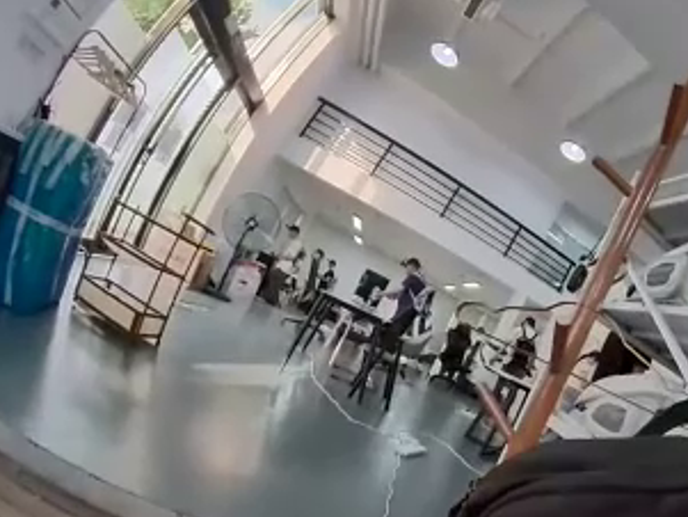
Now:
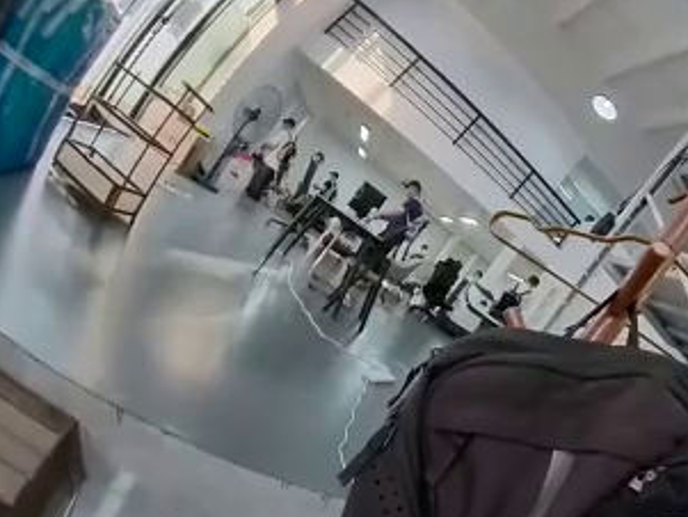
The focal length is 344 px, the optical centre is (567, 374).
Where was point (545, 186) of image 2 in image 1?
[535, 238]
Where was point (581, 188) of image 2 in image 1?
[570, 231]
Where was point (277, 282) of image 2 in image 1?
[302, 377]
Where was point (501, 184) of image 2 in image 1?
[493, 244]
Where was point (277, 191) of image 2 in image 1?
[287, 290]
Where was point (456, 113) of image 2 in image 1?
[437, 187]
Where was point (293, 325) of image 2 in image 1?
[323, 415]
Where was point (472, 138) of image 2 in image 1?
[457, 208]
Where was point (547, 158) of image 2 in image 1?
[531, 211]
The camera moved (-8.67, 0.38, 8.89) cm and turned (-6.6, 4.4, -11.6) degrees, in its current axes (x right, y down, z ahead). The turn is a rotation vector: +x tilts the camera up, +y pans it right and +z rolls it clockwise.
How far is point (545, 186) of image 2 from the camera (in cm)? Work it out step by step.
Same point in image 1: (535, 238)
Lens distortion: too large to triangulate
Depth: about 606.4 cm
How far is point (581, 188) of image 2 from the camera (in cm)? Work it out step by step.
Same point in image 1: (570, 231)
Lens distortion: too large to triangulate
Depth: about 639.4 cm
